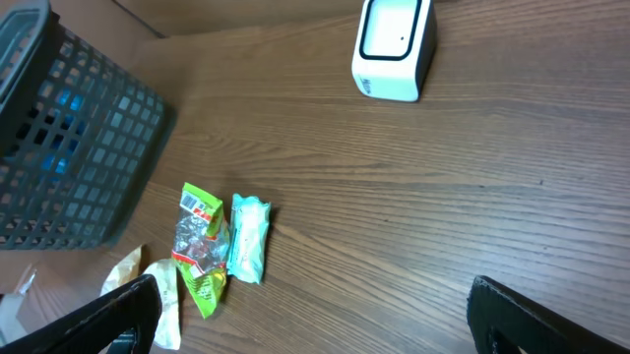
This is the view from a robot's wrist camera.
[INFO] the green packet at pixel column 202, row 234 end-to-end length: 0.171 m
